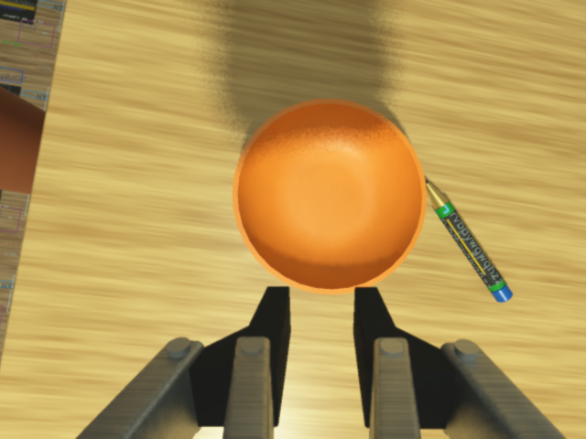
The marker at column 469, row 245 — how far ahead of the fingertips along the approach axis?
Something like 5.3 inches.
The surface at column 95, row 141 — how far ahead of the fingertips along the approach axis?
Something like 5.5 inches.
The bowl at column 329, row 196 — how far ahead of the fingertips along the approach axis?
Something like 5.6 inches.
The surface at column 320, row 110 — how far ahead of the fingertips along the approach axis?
Something like 5.6 inches.
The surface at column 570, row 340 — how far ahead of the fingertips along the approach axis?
Something like 5.0 inches.
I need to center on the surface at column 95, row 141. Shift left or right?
That's left.
